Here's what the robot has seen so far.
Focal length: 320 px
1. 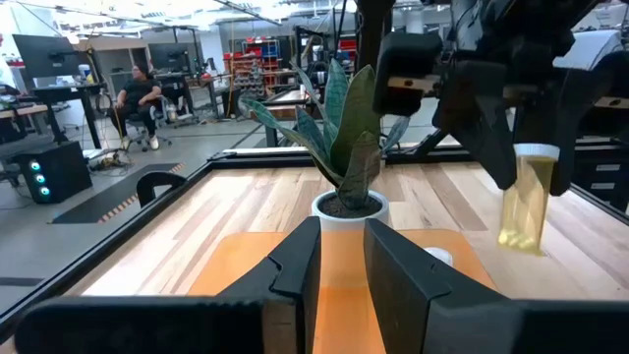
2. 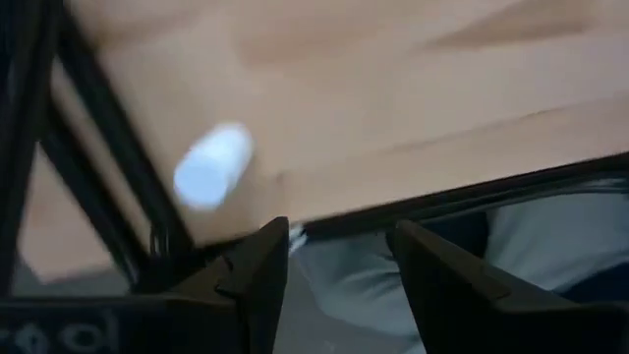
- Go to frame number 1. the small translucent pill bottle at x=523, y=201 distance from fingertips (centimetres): 15
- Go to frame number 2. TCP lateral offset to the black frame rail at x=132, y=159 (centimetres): left: 17
